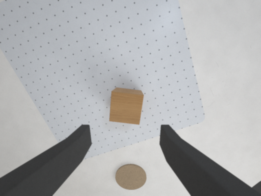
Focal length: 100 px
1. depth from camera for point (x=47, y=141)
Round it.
The camera is 26 cm from point (x=47, y=141).
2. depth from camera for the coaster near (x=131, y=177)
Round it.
The camera is 27 cm from the coaster near (x=131, y=177).
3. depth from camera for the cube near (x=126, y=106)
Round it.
The camera is 17 cm from the cube near (x=126, y=106).
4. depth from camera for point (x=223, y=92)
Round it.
The camera is 22 cm from point (x=223, y=92).
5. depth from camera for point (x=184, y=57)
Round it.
The camera is 21 cm from point (x=184, y=57).
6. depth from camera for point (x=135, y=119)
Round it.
The camera is 18 cm from point (x=135, y=119).
